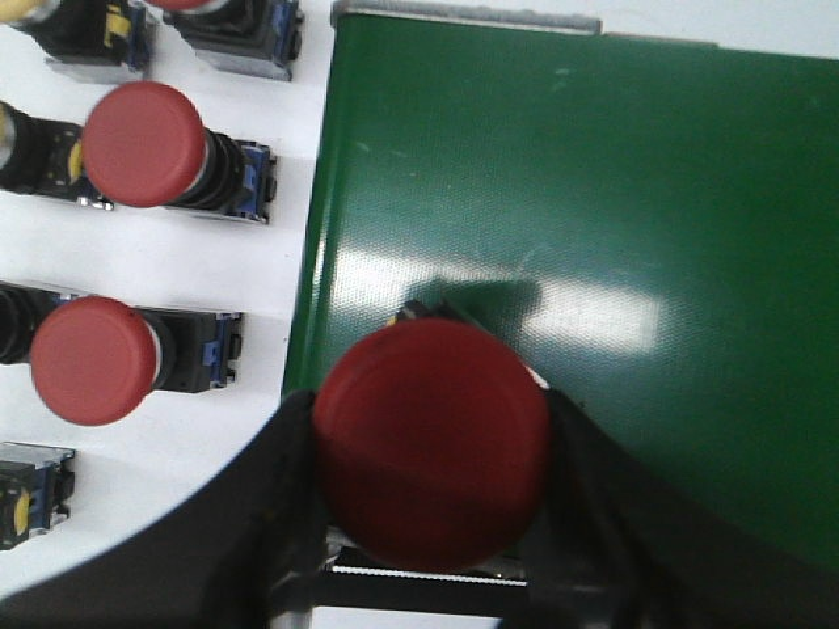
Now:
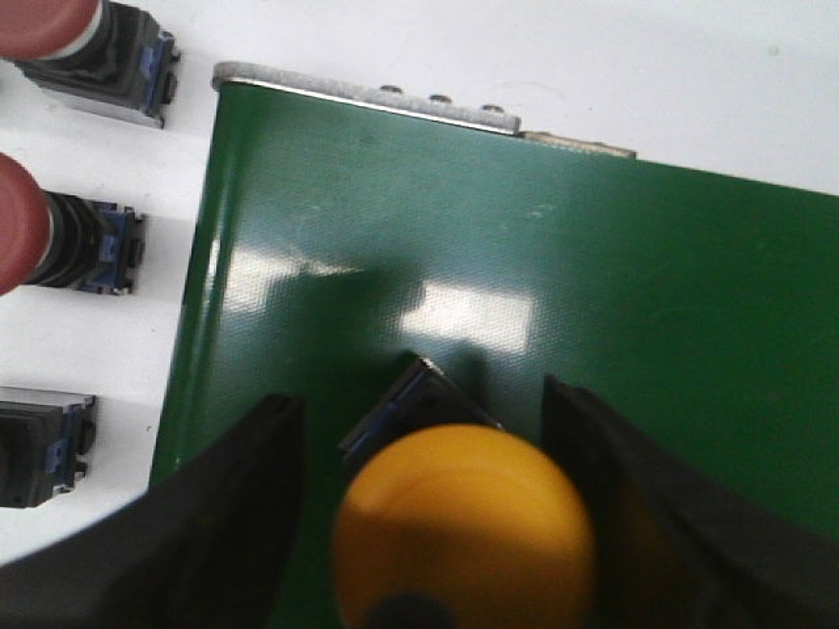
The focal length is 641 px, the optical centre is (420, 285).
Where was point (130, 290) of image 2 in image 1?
[267, 221]
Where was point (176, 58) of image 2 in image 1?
[300, 19]
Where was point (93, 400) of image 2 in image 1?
[240, 315]
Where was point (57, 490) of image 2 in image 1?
[213, 385]
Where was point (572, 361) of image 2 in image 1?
[656, 245]
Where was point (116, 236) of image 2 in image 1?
[255, 168]
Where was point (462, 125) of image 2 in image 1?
[546, 31]
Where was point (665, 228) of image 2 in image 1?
[749, 117]
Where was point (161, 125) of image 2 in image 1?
[289, 78]
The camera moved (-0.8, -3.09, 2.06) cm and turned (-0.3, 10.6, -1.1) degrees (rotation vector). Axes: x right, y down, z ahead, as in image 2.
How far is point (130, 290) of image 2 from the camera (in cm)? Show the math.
Match in image 1: (267, 221)
Lens distortion: small
With the camera's turn undone = (267, 221) rotated by (0.3, -10.6, 1.1) degrees = (136, 209)
Shift in y = 209 - 290 = -81 px
Pixels from centre = 209 - 285 = -76 px
Depth = (focal length × move down - pixels from centre × move ahead) / shift = (641 × (-3.09) - (-76) × 2.06) / (-81) = (-1980.69 - (-156.56)) / (-81) = -1824.13 / (-81) = 22.5 cm
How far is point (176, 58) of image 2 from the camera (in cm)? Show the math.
Match in image 1: (300, 19)
Lens distortion: small
With the camera's turn undone = (300, 19) rotated by (0.3, -10.6, 1.1) degrees = (177, -3)
Shift in y = -3 - 58 = -61 px
Pixels from centre = -3 - 285 = -288 px
Depth = (focal length × move down - pixels from centre × move ahead) / shift = (641 × (-3.09) - (-288) × 2.06) / (-61) = (-1980.69 - (-593.28)) / (-61) = -1387.41 / (-61) = 22.7 cm
